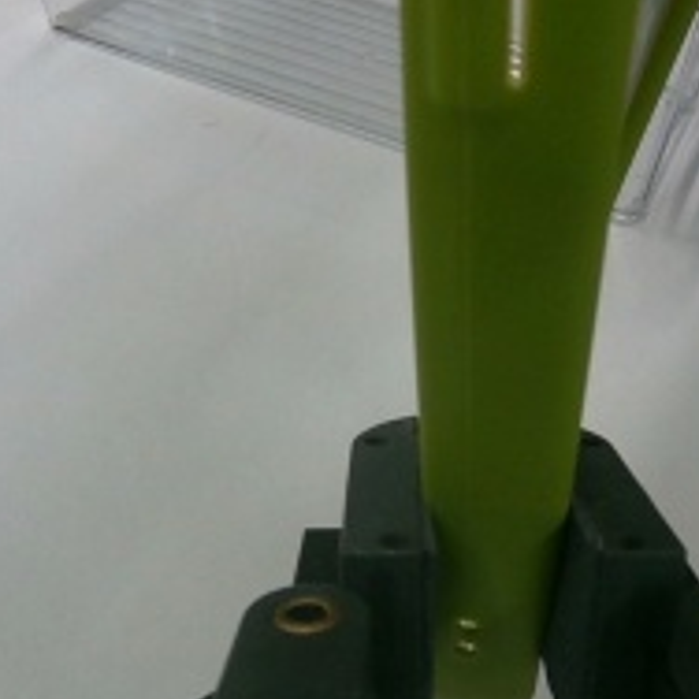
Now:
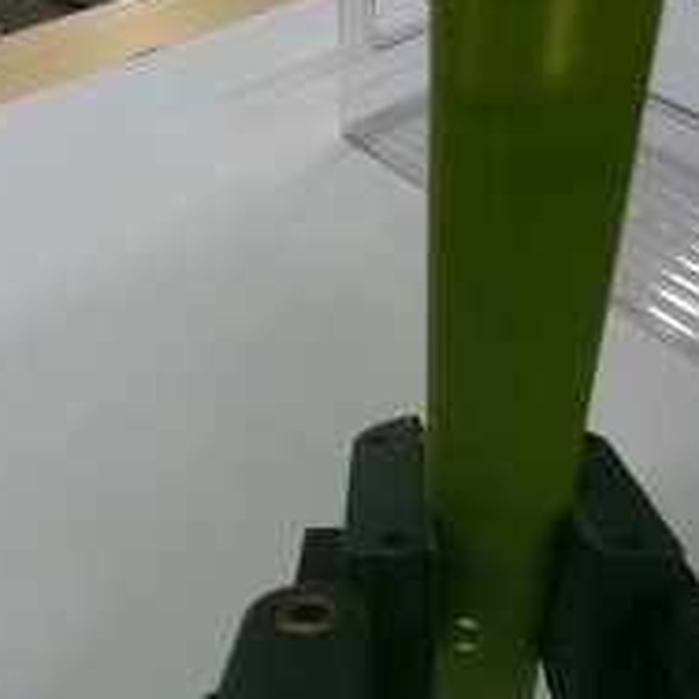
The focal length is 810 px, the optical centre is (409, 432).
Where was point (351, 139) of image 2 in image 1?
[61, 30]
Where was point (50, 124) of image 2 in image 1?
out of view
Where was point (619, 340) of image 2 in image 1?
[361, 157]
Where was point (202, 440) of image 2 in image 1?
out of view
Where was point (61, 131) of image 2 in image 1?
out of view
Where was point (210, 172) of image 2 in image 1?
out of view
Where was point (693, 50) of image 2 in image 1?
out of view
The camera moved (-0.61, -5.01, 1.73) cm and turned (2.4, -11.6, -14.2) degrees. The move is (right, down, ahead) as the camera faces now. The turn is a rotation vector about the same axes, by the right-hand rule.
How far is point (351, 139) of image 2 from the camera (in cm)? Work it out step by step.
Match in image 1: (61, 30)
Lens distortion: small
Corrected for the turn = (61, 30) rotated by (-2.4, 11.6, 14.2) degrees = (340, 42)
Shift in y = 42 - 139 = -97 px
Pixels from centre = 42 - 432 = -390 px
Depth = (focal length * move down - pixels from centre * move ahead) / shift = (810 * (-5.01) - (-390) * 1.73) / (-97) = (-4058.1 - (-674.7)) / (-97) = -3383.4 / (-97) = 34.9 cm
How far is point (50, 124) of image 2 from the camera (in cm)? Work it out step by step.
Match in image 1: out of view, so can't triangulate
Depth by eye ~ 33.4 cm
